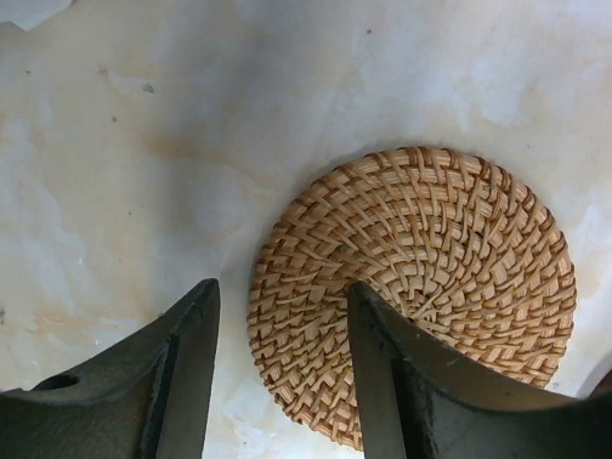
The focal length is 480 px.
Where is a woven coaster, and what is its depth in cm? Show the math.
Position in the image: (435, 226)
Opposite edges: (250, 340), (562, 234)
Size in the image = √((562 - 250)² + (340 - 234)²) = 330 px
True size ≈ 10.5 cm
Distance from the camera = focal length · true size / size in the image = 480 · 10.5 / 330 = 15.3 cm
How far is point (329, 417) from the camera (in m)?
0.163
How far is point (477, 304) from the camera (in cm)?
15.1
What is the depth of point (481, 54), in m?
0.140
